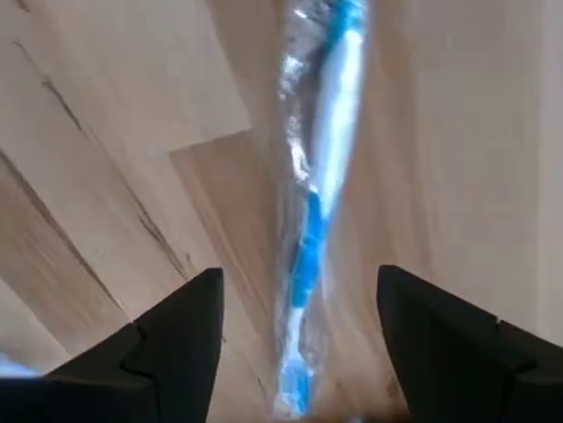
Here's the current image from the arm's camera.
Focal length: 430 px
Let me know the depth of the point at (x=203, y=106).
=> About 14.0 centimetres.
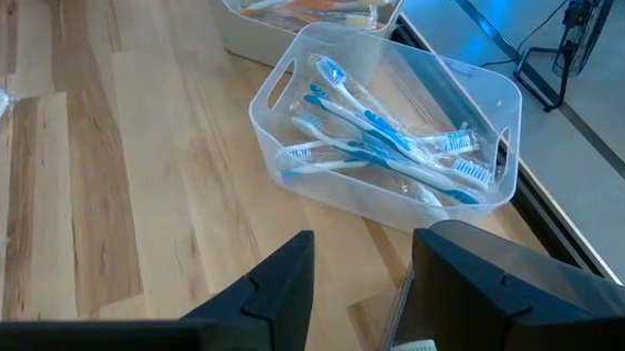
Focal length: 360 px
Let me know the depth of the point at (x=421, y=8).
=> About 201.1 centimetres.
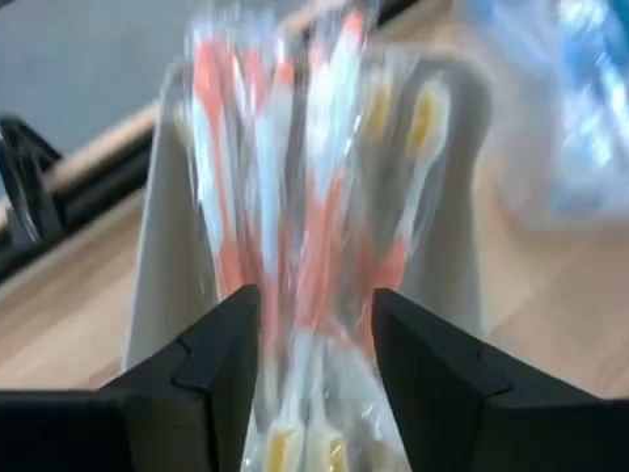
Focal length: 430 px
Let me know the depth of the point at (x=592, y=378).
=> About 22.8 centimetres.
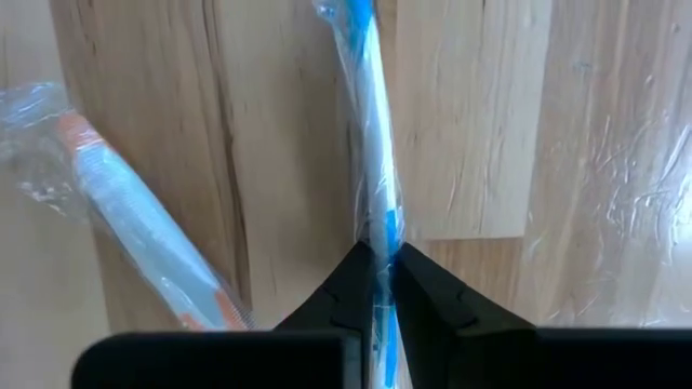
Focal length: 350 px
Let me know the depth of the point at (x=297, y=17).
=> About 8.2 centimetres.
